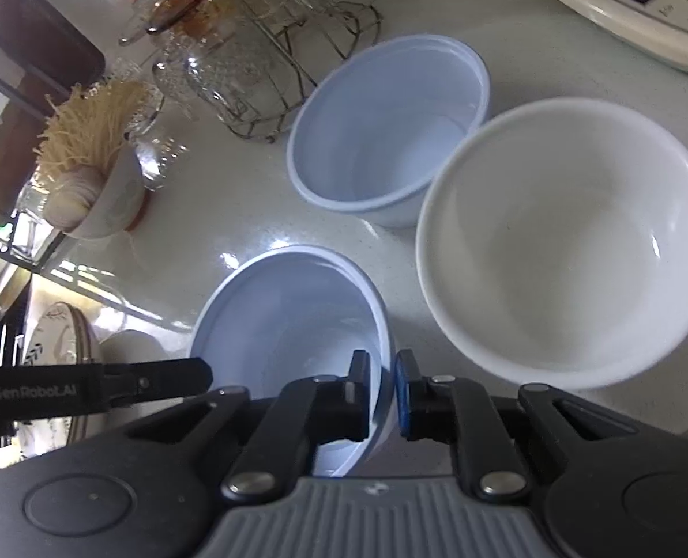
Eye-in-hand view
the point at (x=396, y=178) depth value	24.7cm.
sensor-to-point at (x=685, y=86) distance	16.1cm.
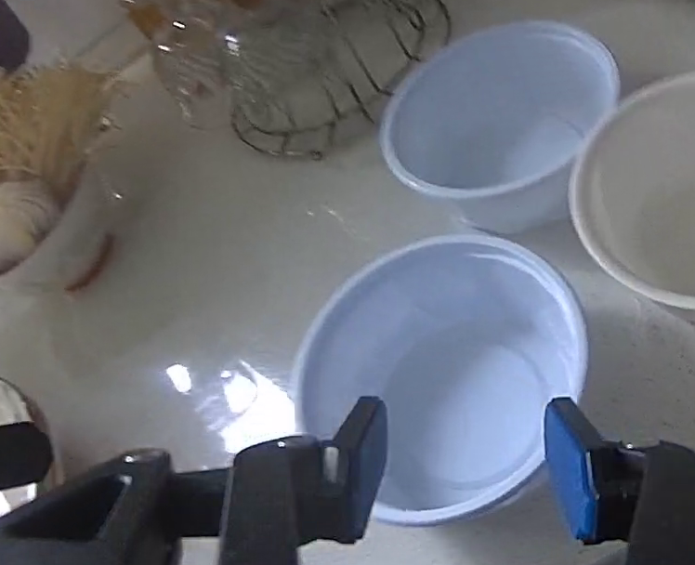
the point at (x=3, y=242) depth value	40.9cm.
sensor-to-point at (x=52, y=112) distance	43.6cm.
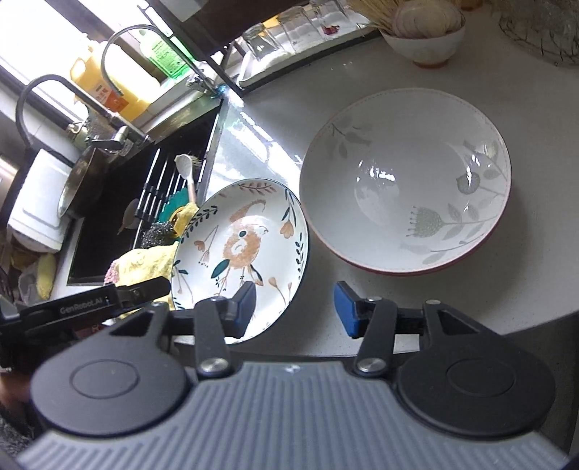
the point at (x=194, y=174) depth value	55.4cm.
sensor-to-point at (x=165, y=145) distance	60.8cm.
